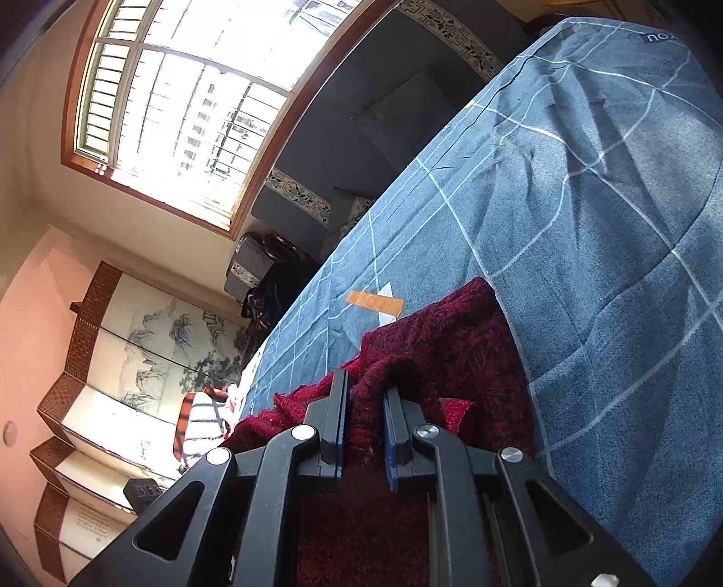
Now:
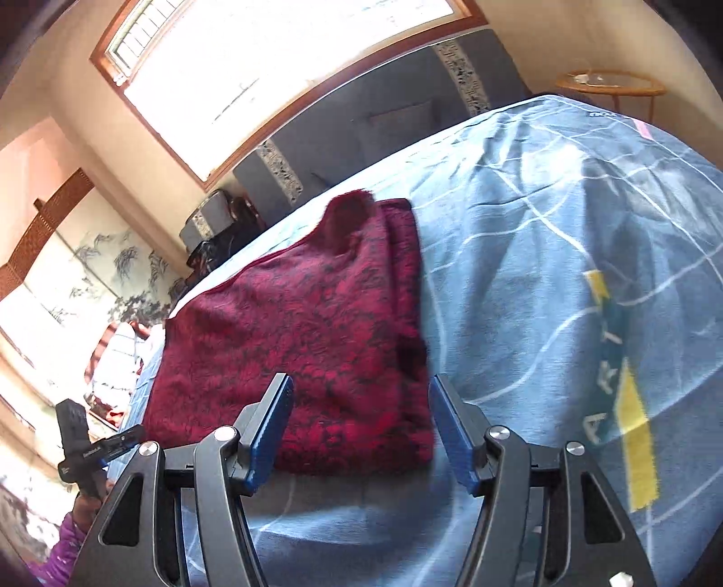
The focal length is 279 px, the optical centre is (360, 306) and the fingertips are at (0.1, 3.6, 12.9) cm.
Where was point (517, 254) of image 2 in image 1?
[685, 405]
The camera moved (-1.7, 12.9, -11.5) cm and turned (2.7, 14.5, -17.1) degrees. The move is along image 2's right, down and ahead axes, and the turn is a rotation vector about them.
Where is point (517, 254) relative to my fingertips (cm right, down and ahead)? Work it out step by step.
In image 1: (685, 405)
Lens distortion: too large to triangulate
Estimated depth ≈ 19.0 cm
Right of the camera ≈ 12.2 cm
Down from the camera ≈ -4.1 cm
Offset = (right, down, depth) − fingertips = (12.2, -4.1, 19.0) − (0.1, 3.6, 12.9) = (12.1, -7.7, 6.1) cm
Between the fingers? no
